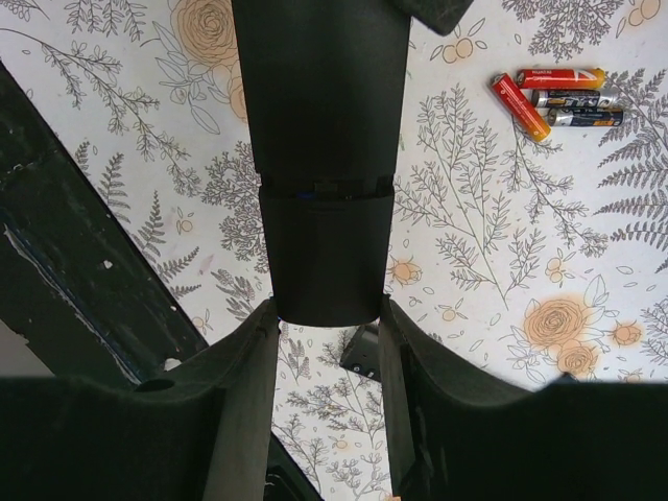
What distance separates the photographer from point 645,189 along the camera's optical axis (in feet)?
0.821

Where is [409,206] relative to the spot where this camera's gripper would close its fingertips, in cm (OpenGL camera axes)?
(4.8, 5.0, -10.6)

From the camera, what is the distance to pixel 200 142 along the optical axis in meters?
0.240

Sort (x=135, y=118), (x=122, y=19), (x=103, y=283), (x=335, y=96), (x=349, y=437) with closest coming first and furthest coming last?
(x=335, y=96)
(x=122, y=19)
(x=135, y=118)
(x=103, y=283)
(x=349, y=437)

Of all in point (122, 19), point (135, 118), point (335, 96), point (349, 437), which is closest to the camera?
point (335, 96)

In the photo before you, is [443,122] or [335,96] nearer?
[335,96]

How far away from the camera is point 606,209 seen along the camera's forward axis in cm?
25.6

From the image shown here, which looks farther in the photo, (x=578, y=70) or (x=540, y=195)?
(x=540, y=195)

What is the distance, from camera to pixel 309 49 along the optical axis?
8.8 centimetres

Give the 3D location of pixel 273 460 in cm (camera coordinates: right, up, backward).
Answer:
(-5.2, -17.8, -35.2)

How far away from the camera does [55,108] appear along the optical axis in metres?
0.232

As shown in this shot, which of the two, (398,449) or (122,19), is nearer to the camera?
(398,449)

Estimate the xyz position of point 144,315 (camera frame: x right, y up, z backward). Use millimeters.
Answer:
(-136, -44, -293)

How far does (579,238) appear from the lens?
0.264m

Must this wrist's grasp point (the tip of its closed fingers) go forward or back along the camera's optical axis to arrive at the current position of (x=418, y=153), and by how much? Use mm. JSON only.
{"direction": "forward", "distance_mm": 93}

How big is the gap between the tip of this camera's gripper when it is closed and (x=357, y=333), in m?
0.146

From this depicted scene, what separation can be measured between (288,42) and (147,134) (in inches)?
7.16

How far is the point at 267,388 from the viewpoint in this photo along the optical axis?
0.355ft

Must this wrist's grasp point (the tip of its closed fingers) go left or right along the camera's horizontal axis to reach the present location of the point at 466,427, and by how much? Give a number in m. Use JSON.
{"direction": "right", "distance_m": 0.017}

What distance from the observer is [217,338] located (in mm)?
297

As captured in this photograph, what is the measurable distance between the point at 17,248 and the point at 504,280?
32.5cm

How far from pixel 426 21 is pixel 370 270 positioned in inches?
2.90

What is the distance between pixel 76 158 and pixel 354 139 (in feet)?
0.710

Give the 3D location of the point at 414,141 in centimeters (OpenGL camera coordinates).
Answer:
(4.7, 6.6, -23.9)

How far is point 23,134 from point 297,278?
21.9 centimetres

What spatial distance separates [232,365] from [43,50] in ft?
0.766

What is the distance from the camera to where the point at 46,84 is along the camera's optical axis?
227mm
